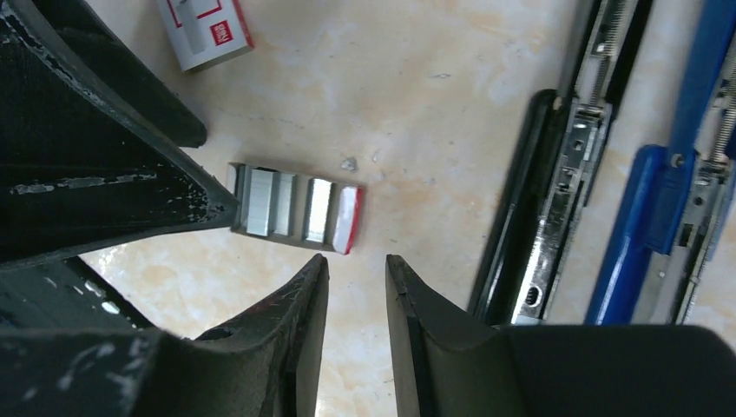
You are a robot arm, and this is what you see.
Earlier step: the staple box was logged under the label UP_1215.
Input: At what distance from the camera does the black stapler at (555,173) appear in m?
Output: I'd estimate 0.161 meters.
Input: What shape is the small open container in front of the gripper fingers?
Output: Rectangular
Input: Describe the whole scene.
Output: A pale, speckled surface holds a small open box with silver staple blocks in it, and part of another box with red markings is at the top. Two staplers lie opened on the right side. Dark gripper fingers reach in from the bottom edge, and another large black object with worn edges comes in from the left.
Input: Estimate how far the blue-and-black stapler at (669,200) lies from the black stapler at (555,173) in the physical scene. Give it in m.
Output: Straight line: 0.054 meters.
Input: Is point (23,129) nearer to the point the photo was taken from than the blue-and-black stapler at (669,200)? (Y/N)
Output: Y
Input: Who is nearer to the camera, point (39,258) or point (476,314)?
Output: The closer one is point (39,258).
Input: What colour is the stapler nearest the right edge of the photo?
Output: Blue and silver
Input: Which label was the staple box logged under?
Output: The staple box was logged under the label UP_1215.
